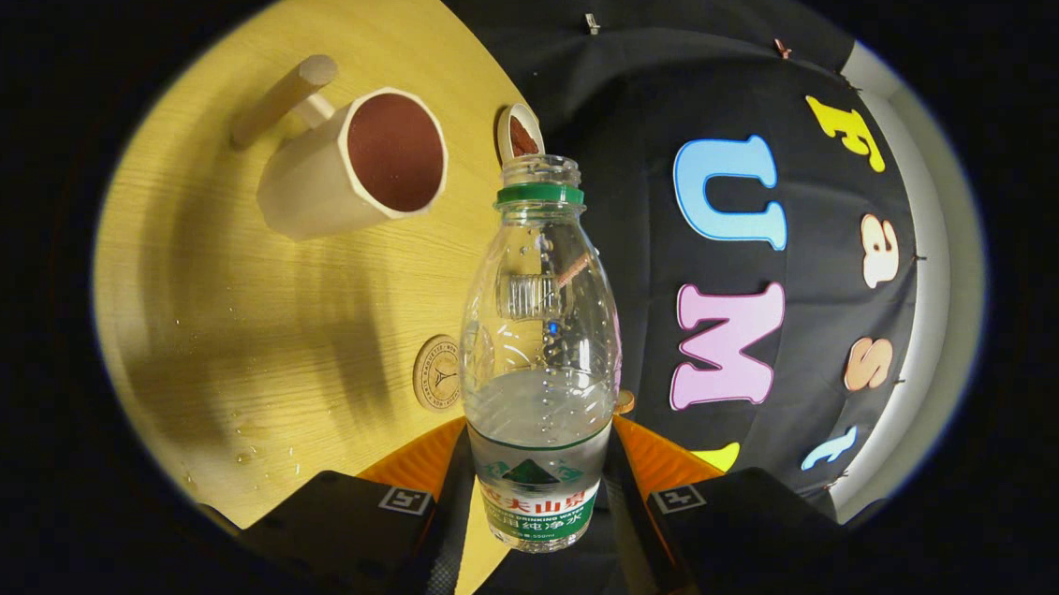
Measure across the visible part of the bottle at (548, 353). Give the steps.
True size ≈ 5.6 cm
Edge pixels: (461, 353), (620, 353)
Size in pixels = 620 - 461 = 159 px
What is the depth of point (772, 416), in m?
0.581
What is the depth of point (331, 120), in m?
0.095
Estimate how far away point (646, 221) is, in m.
0.655
